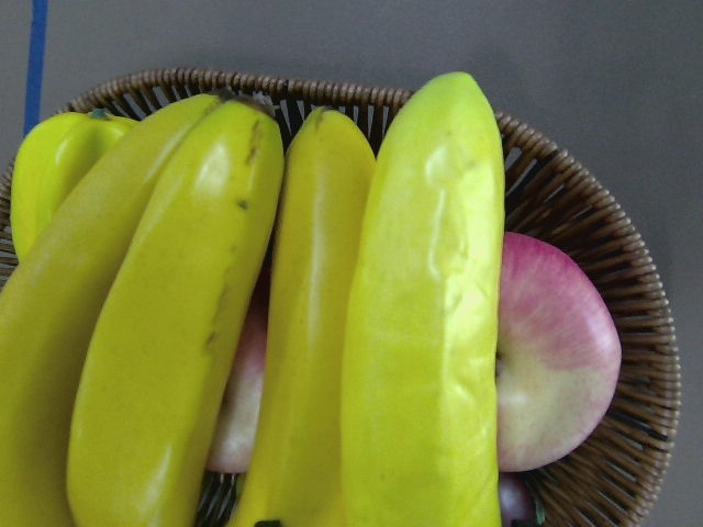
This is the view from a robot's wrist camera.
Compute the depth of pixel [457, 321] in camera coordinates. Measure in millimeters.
120 mm
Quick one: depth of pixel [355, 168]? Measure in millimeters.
156 mm
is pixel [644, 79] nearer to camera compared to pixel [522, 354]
no
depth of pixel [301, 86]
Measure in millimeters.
202 mm
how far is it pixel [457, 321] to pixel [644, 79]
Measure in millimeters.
166 mm
